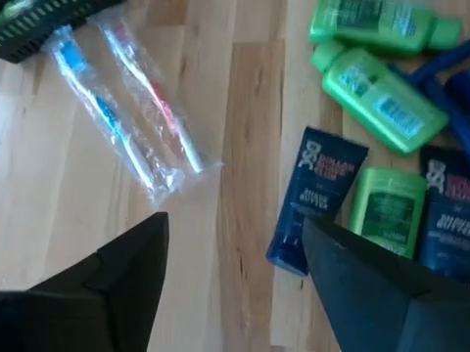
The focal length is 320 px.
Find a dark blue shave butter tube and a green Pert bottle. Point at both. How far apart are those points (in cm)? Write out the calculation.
Dark blue shave butter tube: pixel (330, 156), depth ≈ 21.9 cm
Green Pert bottle: pixel (404, 120), depth ≈ 20.0 cm
Gap in the image plane ≈ 4.6 cm
Depth gap = 21.9 - 20.0 = 1.9 cm
Distance = √(gap in the image plane² + depth gap²) = √(4.6² + 1.9²) = 5.0 cm
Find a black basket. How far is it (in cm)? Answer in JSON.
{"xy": [11, 40], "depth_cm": 27.2}
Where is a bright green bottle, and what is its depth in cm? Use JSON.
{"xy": [385, 220], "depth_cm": 18.9}
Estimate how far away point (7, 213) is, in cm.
26.7
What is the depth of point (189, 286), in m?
0.224
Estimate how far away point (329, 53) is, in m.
0.225
